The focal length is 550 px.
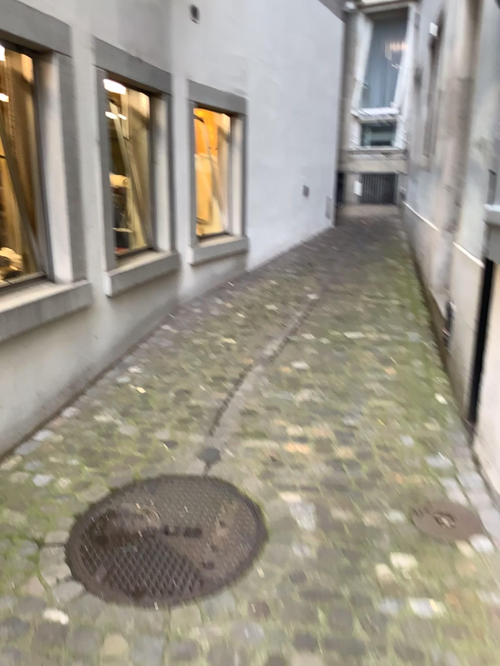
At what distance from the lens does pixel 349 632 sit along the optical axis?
1.64 metres

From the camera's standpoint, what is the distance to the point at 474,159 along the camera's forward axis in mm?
3154

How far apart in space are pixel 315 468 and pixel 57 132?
2110 mm

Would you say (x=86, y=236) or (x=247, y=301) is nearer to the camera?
(x=86, y=236)

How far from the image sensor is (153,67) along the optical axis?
372 centimetres

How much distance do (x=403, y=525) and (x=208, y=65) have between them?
12.7 feet

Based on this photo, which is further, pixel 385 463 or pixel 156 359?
pixel 156 359

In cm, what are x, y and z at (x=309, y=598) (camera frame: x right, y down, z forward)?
(20, 88, 177)

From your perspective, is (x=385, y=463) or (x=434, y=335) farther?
(x=434, y=335)

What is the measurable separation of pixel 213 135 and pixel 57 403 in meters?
2.90

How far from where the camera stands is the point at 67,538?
2.08m

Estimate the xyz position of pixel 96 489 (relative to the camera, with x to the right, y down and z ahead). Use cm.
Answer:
(-66, 71, 238)

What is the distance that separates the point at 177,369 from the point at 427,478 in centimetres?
173

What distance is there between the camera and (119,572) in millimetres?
1905

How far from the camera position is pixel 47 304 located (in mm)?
2705

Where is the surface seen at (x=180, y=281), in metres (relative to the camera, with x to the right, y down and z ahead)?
(-0.57, -0.37, 4.53)

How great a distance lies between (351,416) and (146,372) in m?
1.34

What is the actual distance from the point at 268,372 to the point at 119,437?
1.11m

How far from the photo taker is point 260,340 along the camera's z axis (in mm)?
4039

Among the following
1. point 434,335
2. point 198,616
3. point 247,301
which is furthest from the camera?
point 247,301

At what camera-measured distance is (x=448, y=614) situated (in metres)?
1.70

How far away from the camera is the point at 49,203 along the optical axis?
292 cm

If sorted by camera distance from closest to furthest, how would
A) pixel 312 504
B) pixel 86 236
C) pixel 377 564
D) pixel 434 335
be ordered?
pixel 377 564, pixel 312 504, pixel 86 236, pixel 434 335
